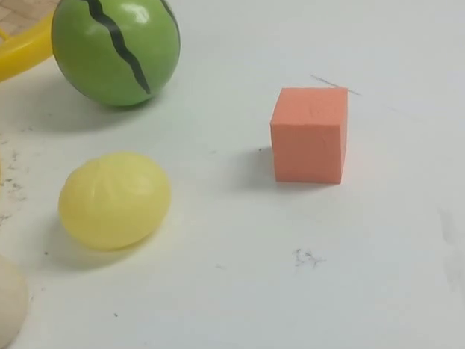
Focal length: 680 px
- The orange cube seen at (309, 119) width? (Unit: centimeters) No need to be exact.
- Looks like 4 cm.
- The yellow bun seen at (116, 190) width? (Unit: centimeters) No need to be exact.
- Looks like 5 cm.
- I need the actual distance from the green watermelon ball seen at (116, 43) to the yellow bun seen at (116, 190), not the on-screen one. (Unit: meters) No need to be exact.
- Best guess: 0.11 m.
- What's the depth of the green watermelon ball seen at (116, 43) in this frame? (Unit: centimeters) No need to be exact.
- The camera is 37 cm from the green watermelon ball seen at (116, 43).
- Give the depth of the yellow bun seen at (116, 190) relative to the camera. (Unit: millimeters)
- Depth: 305 mm.
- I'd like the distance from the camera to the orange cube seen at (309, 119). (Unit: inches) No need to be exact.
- That's 12 in.
